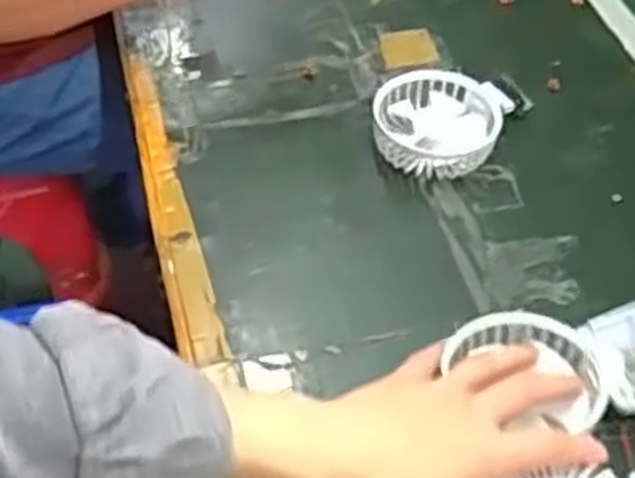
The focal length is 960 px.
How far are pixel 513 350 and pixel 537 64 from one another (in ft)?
1.015

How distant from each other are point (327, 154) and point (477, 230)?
0.124 meters

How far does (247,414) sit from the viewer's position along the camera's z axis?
1.473ft

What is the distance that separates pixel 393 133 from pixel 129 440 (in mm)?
351

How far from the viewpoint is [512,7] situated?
82.9 centimetres

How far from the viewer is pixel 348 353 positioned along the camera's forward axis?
22.76 inches

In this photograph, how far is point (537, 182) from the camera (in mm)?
689

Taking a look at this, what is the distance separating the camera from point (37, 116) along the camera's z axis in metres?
0.918

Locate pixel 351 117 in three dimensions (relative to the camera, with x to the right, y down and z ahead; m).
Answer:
(0.026, -0.091, 0.731)

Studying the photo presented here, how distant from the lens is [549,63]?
776 millimetres

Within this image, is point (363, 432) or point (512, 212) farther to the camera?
point (512, 212)

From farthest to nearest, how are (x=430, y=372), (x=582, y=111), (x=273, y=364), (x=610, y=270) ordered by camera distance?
(x=582, y=111)
(x=610, y=270)
(x=273, y=364)
(x=430, y=372)

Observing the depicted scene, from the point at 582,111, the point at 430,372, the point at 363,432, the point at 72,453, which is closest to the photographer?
the point at 72,453

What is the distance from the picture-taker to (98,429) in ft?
1.339

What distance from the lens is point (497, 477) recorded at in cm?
47.4

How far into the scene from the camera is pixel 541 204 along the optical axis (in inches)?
26.59

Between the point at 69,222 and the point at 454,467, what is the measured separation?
0.714 metres

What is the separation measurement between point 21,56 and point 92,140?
0.105 m

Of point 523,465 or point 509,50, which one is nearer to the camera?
point 523,465

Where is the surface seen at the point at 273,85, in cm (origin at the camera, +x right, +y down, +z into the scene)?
(-3.4, -11.8, 74.6)

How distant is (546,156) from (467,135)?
0.063 metres

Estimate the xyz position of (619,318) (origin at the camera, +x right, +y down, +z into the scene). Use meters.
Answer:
(0.183, 0.048, 0.586)

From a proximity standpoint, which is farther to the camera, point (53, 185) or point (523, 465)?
point (53, 185)
